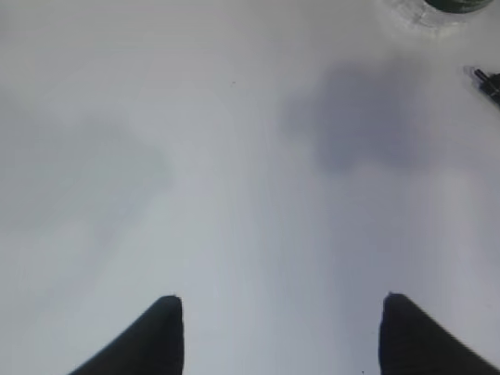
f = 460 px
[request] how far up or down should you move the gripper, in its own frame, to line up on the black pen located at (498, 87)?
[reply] Up: 40 millimetres
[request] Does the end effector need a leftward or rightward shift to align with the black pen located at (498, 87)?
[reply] Right
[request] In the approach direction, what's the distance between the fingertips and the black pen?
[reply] 191 millimetres
